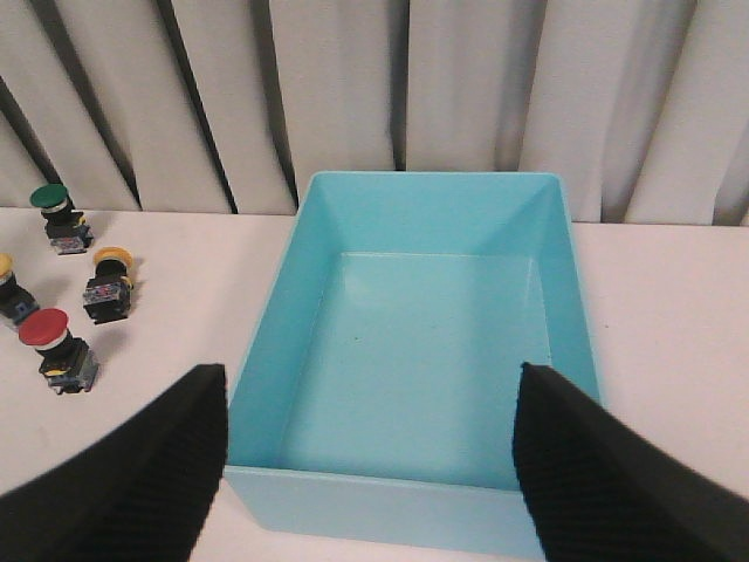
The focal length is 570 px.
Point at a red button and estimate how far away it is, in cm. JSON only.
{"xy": [45, 324], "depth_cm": 47.1}
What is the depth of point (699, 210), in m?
0.606
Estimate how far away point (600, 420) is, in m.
0.090
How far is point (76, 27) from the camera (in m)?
0.550
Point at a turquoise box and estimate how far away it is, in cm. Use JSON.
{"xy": [423, 283], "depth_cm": 57.4}
